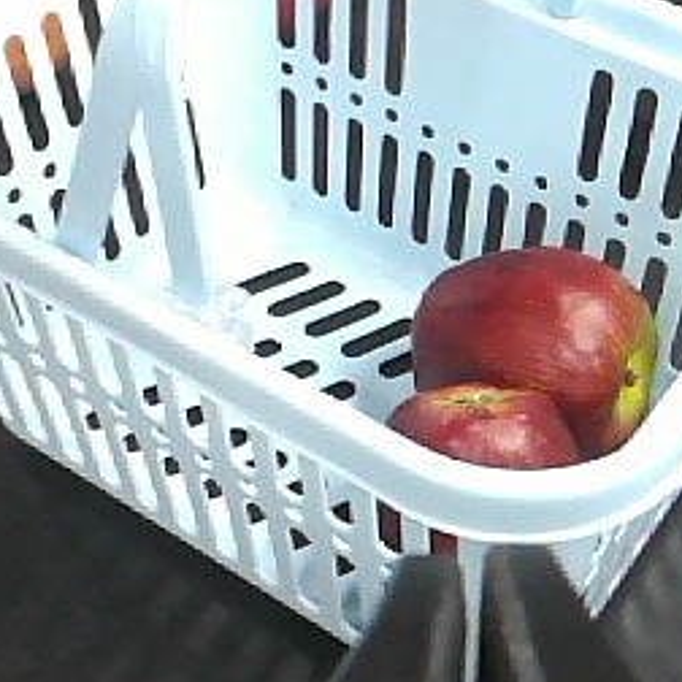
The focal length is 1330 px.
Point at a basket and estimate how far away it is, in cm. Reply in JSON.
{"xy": [120, 98], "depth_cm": 28.9}
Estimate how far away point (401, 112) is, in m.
0.494
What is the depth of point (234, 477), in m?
0.378
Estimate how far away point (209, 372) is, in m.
0.315
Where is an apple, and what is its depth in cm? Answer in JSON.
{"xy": [548, 320], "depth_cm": 42.7}
